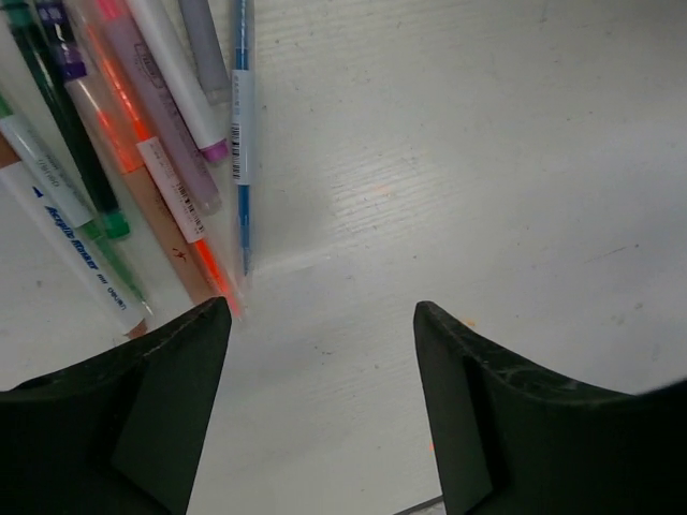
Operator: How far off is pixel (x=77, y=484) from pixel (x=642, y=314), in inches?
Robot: 13.3 inches.
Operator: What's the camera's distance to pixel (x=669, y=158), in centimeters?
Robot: 24.7 centimeters.
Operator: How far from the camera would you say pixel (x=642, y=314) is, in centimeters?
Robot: 28.9 centimeters.
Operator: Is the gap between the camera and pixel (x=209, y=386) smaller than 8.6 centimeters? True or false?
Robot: False.
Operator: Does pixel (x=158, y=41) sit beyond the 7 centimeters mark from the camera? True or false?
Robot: True.
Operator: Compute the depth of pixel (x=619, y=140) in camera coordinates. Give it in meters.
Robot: 0.235 meters.
